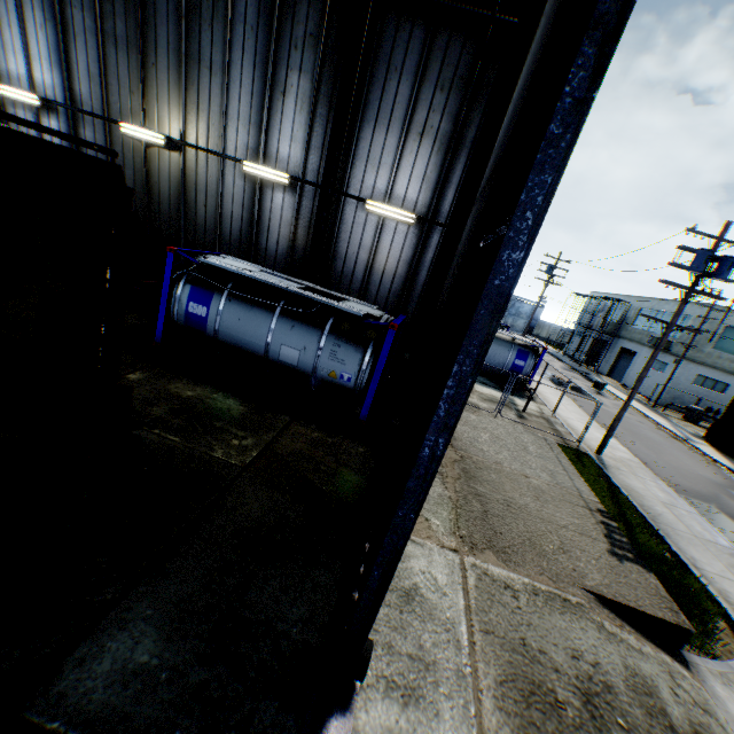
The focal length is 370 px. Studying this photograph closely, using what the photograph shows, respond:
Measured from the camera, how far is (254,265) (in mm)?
12648

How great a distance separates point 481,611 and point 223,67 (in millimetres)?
15136

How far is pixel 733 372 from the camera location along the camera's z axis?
33031 millimetres

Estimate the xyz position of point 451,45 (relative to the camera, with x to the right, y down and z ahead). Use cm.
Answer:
(222, -848, 968)

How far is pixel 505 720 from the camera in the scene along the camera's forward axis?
4.29 m

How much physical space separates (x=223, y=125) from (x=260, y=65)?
2.09 m

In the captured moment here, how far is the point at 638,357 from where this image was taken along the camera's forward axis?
40.1 metres

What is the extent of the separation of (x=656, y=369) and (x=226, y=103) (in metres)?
42.8

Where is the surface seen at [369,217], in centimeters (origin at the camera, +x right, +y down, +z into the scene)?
(9, -491, 1205)

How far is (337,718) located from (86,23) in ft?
60.1

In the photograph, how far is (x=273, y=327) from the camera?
1038cm

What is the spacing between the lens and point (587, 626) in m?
6.02

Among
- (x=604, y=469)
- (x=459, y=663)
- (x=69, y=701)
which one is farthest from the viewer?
(x=604, y=469)

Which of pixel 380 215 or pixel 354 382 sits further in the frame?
pixel 380 215

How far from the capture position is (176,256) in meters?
10.6

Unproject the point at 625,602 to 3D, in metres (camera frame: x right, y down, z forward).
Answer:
(4.83, 4.40, 6.85)

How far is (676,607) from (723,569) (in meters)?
4.84

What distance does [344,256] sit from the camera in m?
12.8

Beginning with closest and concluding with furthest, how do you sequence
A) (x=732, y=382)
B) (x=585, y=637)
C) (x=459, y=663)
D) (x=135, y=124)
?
(x=459, y=663)
(x=585, y=637)
(x=135, y=124)
(x=732, y=382)

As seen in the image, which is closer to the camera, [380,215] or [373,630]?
[373,630]

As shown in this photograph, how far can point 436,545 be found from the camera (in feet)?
22.1

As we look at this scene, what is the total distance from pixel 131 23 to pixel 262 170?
5.64 metres

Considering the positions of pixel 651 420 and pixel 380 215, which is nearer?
pixel 380 215
